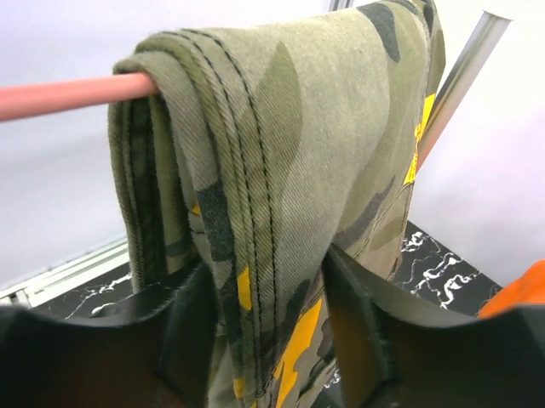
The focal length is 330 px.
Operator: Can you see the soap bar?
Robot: no
